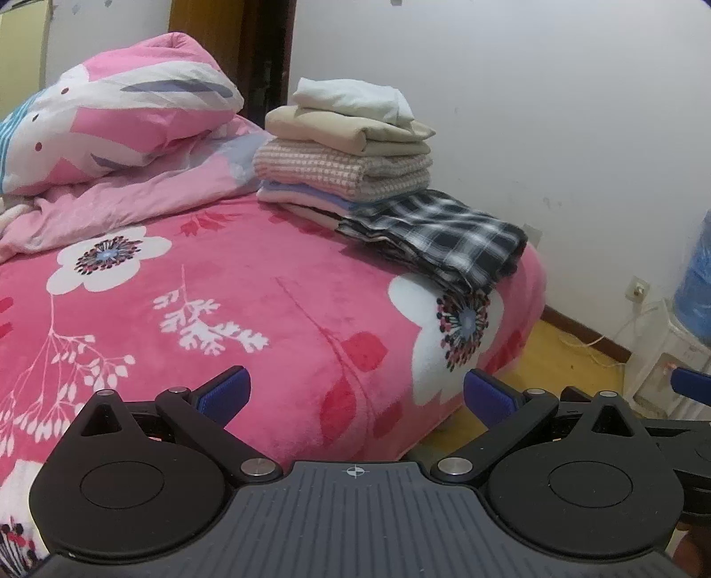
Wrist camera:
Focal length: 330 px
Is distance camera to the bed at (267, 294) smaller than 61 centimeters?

yes

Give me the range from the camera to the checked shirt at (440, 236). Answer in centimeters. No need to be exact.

about 40 centimeters

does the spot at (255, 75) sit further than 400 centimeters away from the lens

no

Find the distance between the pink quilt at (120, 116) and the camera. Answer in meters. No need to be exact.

about 0.48 meters

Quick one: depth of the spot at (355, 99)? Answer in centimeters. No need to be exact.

about 46 centimeters

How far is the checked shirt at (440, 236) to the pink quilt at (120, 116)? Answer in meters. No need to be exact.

about 0.67 meters

